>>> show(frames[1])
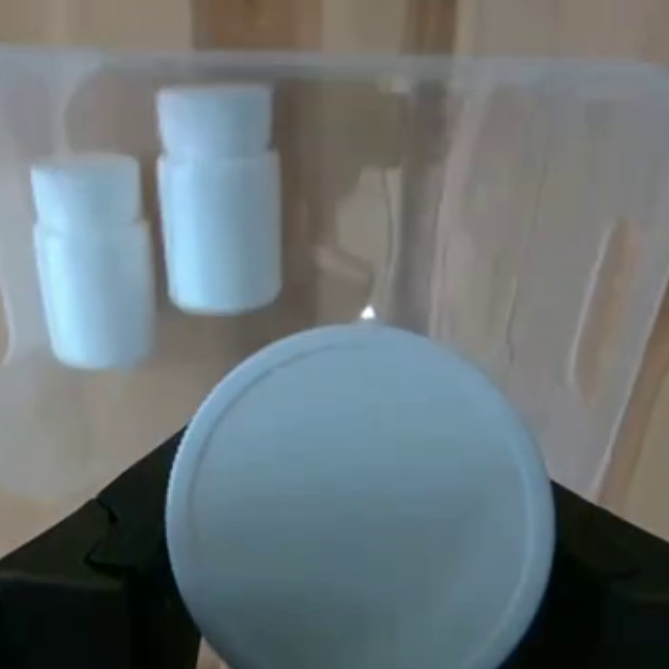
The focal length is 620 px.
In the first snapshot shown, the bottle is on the left.
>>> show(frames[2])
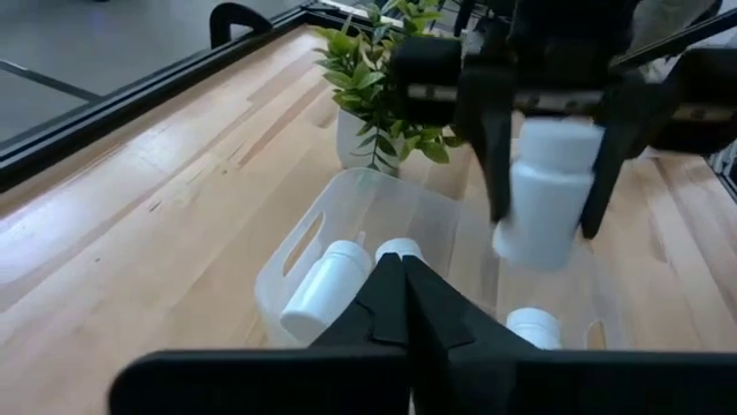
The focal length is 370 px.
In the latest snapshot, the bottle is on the right.
